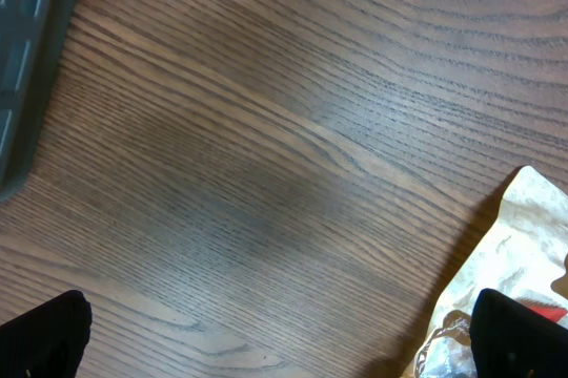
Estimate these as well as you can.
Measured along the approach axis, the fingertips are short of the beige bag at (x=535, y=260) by 0.083 m.
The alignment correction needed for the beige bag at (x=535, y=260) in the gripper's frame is 0.150 m to the right and 0.047 m down.
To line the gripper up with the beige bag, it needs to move 0.150 m to the right.
